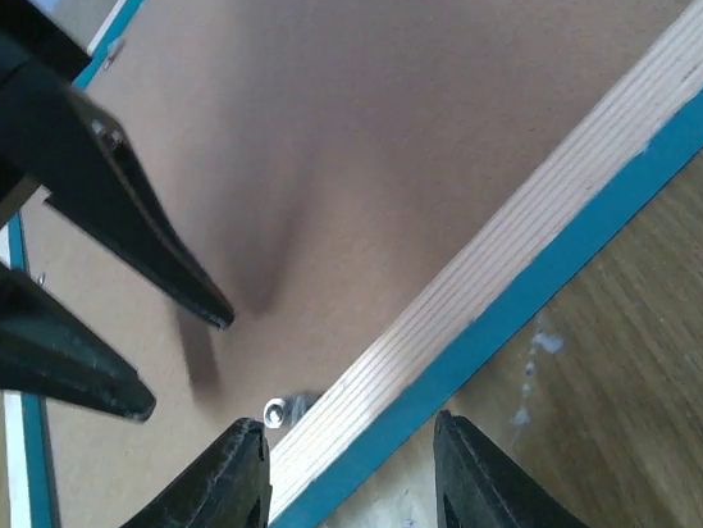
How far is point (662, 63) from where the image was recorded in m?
0.107

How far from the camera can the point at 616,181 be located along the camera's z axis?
4.17 inches

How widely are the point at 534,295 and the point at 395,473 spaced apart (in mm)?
57

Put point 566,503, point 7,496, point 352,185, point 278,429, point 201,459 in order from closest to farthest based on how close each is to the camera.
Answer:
1. point 201,459
2. point 566,503
3. point 278,429
4. point 352,185
5. point 7,496

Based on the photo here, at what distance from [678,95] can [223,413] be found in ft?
0.498

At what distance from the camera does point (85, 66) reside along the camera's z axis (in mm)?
156

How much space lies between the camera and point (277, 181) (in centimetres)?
19.2

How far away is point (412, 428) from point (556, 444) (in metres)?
0.035

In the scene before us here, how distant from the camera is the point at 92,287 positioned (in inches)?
10.07

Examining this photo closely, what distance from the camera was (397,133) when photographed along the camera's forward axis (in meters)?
0.162

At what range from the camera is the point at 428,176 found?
14.9 centimetres

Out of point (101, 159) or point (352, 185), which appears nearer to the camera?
point (101, 159)

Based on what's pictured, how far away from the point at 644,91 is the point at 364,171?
0.273 ft

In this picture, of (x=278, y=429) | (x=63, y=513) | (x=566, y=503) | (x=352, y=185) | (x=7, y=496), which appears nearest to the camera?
(x=566, y=503)

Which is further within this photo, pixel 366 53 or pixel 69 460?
pixel 69 460

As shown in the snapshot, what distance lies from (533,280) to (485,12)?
0.093 meters

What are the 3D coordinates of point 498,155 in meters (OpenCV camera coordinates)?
(0.040, -0.029, 0.136)

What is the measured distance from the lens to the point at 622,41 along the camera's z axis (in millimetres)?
125

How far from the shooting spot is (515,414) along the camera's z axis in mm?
115

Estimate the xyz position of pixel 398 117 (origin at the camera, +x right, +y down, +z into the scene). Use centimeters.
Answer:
(1.5, -4.8, 16.4)

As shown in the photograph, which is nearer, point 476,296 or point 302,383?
point 476,296

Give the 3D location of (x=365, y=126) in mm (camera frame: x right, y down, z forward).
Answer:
(5, -47, 172)
